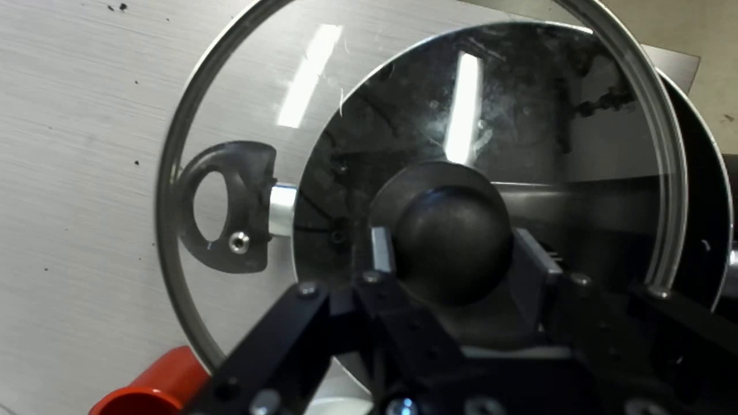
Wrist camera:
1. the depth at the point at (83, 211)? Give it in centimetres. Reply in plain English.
That's 38 cm.
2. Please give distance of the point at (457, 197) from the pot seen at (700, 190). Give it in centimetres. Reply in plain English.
It comes to 17 cm.
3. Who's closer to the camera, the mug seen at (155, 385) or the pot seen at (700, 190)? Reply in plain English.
The pot is in front.
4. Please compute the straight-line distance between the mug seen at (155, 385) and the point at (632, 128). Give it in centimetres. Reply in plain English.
I get 35 cm.
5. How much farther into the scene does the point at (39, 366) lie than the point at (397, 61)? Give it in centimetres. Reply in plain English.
By about 21 cm.
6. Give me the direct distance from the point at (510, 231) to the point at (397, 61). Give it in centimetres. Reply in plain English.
Roughly 9 cm.
